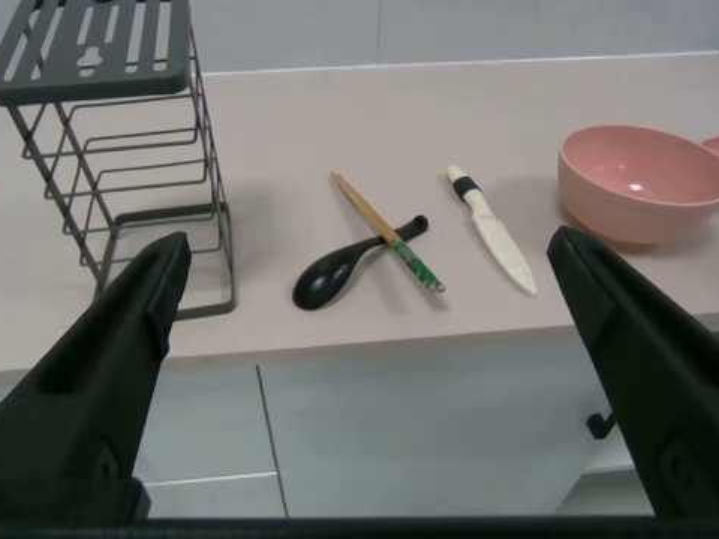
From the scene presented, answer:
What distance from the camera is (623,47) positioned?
0.882m

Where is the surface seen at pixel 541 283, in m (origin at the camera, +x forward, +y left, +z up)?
(0.440, -0.160, -0.013)

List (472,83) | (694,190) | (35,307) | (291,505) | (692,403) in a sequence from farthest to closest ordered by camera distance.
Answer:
(472,83) > (291,505) > (694,190) > (35,307) > (692,403)

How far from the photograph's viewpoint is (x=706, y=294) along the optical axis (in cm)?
43.4

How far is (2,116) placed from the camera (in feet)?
2.207

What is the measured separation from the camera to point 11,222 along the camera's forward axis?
0.491 meters

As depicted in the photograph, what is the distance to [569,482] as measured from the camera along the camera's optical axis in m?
0.660

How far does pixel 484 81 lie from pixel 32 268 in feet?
2.263

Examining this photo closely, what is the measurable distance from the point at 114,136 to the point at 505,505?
0.731 m

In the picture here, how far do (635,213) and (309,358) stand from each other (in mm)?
300

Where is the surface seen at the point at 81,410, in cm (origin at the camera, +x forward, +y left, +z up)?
(7.3, 4.3, -2.2)

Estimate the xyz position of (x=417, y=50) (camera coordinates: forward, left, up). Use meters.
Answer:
(0.830, -0.095, 0.369)

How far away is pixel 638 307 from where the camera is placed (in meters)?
0.101

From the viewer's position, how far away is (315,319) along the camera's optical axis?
15.77 inches

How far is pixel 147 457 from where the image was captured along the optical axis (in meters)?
0.480

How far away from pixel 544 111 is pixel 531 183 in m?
0.209

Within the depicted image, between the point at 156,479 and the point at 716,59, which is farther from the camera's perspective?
the point at 716,59

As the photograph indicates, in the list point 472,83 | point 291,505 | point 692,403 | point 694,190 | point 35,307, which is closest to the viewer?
point 692,403

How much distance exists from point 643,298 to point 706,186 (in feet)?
1.548

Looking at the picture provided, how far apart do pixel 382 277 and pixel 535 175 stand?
0.255 m

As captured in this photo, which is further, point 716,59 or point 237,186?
point 716,59

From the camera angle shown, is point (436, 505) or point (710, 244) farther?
point (436, 505)

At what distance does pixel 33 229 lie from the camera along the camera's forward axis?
0.483 metres
